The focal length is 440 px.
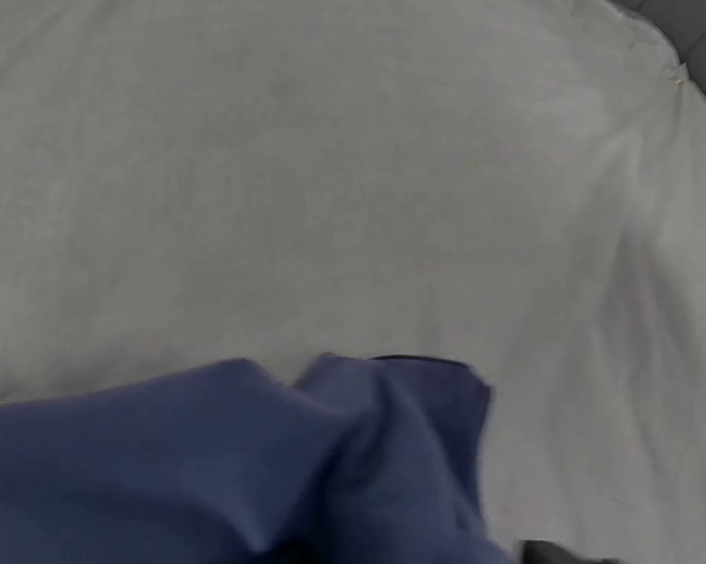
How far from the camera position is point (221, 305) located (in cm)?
17.4

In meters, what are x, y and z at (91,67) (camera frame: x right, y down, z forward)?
(-0.161, -0.135, 0.220)

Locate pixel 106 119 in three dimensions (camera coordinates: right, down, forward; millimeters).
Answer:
(-132, -90, 203)

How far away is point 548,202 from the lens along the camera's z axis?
26.1cm

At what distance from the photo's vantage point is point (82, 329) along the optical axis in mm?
153

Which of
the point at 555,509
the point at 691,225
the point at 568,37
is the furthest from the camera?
the point at 568,37

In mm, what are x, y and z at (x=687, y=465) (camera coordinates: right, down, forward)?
(204, 107, 195)

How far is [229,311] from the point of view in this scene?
0.173m

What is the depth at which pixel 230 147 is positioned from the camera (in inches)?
8.44

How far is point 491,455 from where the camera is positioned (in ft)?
0.559

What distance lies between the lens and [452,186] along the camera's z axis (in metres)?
0.242

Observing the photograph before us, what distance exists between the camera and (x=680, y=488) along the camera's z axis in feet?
0.611

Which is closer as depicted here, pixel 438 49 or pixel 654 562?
pixel 654 562

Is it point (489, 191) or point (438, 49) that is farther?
point (438, 49)

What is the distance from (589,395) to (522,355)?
4.6cm

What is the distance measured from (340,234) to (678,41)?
0.749 m

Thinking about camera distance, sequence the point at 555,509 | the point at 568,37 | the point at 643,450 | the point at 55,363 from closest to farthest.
the point at 55,363, the point at 555,509, the point at 643,450, the point at 568,37

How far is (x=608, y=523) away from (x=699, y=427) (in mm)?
114

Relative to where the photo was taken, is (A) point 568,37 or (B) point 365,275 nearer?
(B) point 365,275

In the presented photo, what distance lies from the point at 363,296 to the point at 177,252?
8.4 centimetres

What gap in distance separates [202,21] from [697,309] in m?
0.419

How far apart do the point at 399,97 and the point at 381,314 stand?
0.521ft

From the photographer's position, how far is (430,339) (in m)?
0.191
